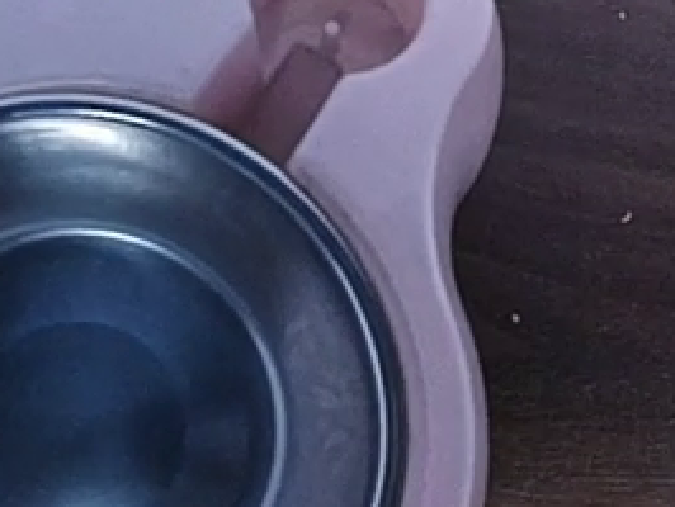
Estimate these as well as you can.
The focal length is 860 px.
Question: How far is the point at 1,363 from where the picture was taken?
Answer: Close to 14.6 centimetres.

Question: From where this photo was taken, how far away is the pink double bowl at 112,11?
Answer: Around 14.8 centimetres.

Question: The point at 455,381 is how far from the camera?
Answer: Maybe 14.2 centimetres.

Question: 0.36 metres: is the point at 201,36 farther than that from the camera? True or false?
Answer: False.

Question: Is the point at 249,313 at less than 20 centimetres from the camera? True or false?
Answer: True.

